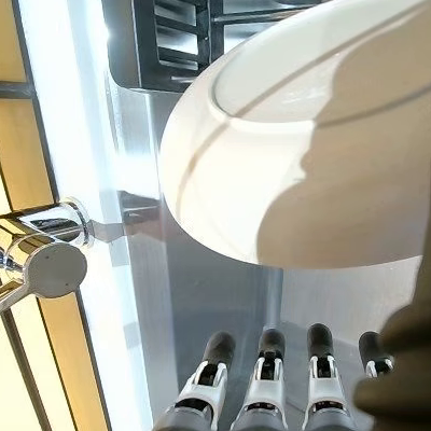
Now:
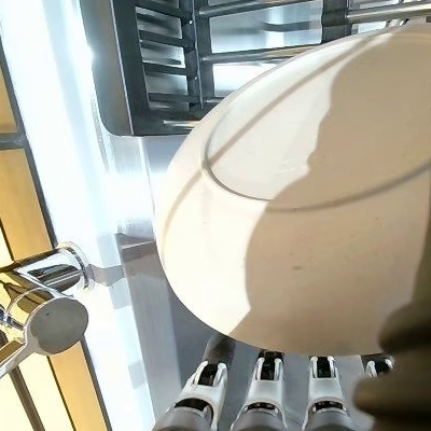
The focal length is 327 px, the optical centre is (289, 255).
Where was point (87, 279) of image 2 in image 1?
[87, 235]
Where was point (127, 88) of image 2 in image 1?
[138, 37]
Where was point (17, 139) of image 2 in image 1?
[26, 89]
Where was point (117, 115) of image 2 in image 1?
[127, 67]
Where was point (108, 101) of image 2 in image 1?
[118, 54]
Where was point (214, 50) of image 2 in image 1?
[226, 11]
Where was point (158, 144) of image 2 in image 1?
[165, 101]
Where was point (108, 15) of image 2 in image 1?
out of view
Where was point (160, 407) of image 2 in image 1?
[151, 371]
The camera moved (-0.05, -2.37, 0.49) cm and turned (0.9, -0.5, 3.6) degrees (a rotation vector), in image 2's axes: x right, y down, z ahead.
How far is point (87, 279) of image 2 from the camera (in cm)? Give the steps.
Same point in image 1: (87, 235)
Lens distortion: small
Corrected for the turn = (87, 235) rotated by (-0.9, 0.5, -3.6) degrees = (90, 253)
Shift in y = 253 - 279 = -26 px
Pixels from centre = 253 - 255 = -2 px
Depth = (focal length × move down - pixels from centre × move ahead) / shift = (327 × (-2.37) - (-2) × 0.49) / (-26) = (-774.99 - (-0.98)) / (-26) = -774.01 / (-26) = 29.8 cm
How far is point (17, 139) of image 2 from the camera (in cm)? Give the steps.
Same point in image 1: (26, 89)
Lens distortion: small
Corrected for the turn = (26, 89) rotated by (-0.9, 0.5, -3.6) degrees = (23, 113)
Shift in y = 113 - 139 = -26 px
Pixels from centre = 113 - 255 = -142 px
Depth = (focal length × move down - pixels from centre × move ahead) / shift = (327 × (-2.37) - (-142) × 0.49) / (-26) = (-774.99 - (-69.58)) / (-26) = -705.41 / (-26) = 27.1 cm
